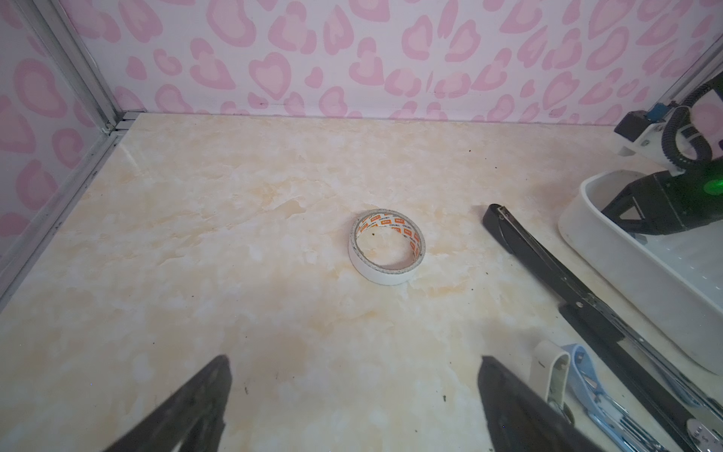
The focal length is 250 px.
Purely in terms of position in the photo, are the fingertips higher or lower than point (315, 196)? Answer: Lower.
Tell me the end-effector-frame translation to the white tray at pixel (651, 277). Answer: Right: 333 mm, down: 85 mm, forward: 160 mm.
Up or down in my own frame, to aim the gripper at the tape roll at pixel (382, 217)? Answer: Down.
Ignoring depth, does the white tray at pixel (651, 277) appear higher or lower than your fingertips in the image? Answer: Higher.
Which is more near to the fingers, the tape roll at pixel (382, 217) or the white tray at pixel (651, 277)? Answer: The tape roll.
